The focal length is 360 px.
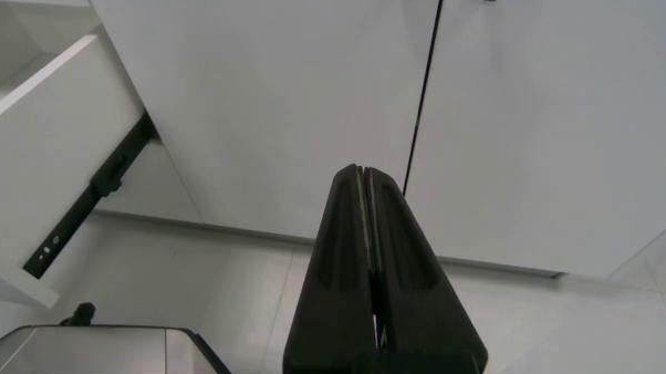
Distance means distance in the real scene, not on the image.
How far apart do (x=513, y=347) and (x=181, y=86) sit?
721 millimetres

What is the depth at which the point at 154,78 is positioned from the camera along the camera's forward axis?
0.49 meters

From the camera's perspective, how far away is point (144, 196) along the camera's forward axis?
2.358 ft

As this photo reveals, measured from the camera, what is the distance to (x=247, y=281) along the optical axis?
0.79m

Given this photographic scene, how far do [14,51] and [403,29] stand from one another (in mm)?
700

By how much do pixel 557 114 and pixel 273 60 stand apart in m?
0.34

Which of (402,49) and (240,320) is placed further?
(240,320)

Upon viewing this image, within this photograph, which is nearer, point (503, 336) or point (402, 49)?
point (402, 49)

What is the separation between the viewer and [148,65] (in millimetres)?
472

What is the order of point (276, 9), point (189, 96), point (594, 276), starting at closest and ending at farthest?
1. point (276, 9)
2. point (189, 96)
3. point (594, 276)

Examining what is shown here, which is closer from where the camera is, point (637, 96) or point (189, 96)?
point (637, 96)

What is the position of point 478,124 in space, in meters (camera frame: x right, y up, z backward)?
(0.185, 0.080, -0.460)

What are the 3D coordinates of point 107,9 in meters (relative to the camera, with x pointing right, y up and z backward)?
(-0.261, 0.206, -0.419)

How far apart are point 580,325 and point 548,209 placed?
1.012ft

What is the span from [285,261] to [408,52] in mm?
557

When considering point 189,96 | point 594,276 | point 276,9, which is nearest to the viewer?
point 276,9

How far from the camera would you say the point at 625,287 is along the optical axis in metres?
0.74

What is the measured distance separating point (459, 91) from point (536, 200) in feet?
0.79

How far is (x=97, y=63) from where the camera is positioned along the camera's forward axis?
468mm

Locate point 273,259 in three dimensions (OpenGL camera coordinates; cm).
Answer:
(-13.5, -16.4, -82.1)

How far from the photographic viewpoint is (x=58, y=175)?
0.43 meters

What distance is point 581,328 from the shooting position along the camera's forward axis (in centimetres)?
69.1

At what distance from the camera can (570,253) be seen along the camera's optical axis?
0.63 metres
